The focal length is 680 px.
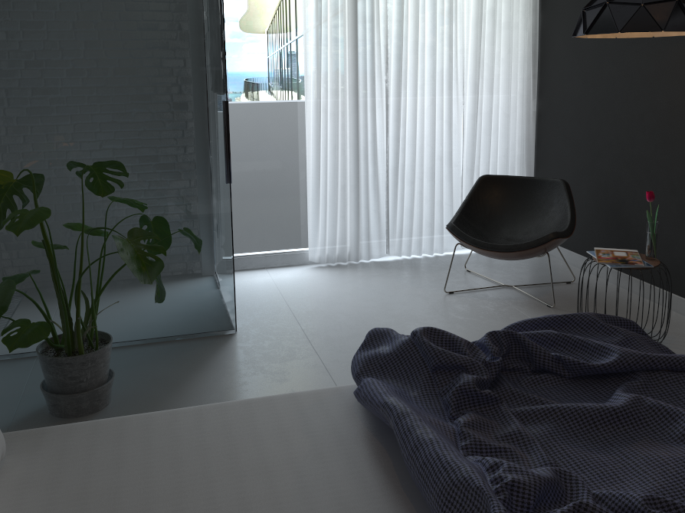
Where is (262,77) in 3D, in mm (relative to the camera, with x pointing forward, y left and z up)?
(4691, 567, 1263)

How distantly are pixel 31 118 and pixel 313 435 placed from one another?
227cm

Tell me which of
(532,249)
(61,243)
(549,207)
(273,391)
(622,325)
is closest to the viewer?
(622,325)

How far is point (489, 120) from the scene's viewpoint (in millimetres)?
5077

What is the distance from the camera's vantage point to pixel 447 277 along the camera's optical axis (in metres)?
4.35

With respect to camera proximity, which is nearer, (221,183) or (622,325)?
(622,325)

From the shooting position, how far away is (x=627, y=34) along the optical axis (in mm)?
3466

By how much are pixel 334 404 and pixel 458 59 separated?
140 inches

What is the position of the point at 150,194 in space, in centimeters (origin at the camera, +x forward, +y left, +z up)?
(347, 99, 32)

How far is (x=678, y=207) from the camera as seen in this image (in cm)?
389

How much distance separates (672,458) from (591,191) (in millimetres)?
3346

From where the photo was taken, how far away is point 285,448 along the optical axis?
6.01ft

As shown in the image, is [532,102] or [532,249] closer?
[532,249]

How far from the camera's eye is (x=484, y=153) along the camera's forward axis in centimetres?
517

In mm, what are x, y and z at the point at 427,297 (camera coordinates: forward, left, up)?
(4322, -535, -256)

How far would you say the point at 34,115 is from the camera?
3232 mm

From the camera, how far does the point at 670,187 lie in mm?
3935

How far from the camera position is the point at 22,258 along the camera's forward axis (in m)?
3.39

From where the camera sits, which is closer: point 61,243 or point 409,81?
point 61,243

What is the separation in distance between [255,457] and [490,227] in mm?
3133

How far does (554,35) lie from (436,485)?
4264mm

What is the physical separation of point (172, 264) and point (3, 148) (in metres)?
1.00

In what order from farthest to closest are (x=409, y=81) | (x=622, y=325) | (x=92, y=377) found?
(x=409, y=81) → (x=92, y=377) → (x=622, y=325)
